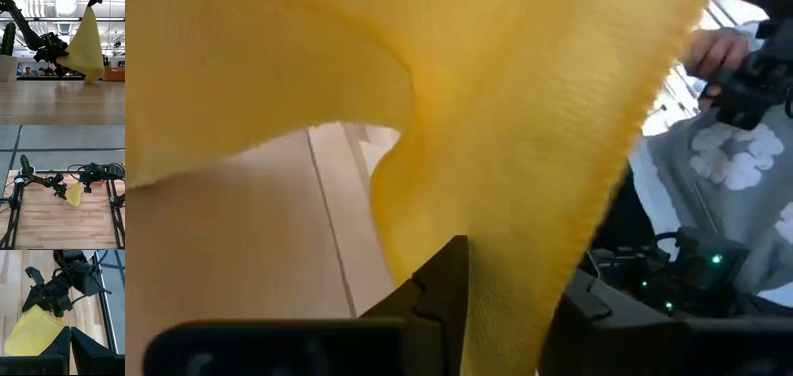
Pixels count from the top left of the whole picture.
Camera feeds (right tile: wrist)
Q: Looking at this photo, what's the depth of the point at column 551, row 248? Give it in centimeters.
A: 7.3 cm from the camera.
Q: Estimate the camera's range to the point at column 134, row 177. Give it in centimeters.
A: Looks like 12.3 cm.
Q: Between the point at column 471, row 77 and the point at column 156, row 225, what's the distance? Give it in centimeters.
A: About 12.7 cm, straight-line.
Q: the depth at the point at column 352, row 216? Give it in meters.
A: Close to 0.209 m.
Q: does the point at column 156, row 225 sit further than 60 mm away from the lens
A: yes
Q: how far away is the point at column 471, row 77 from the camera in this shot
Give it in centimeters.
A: Close to 10.6 cm.
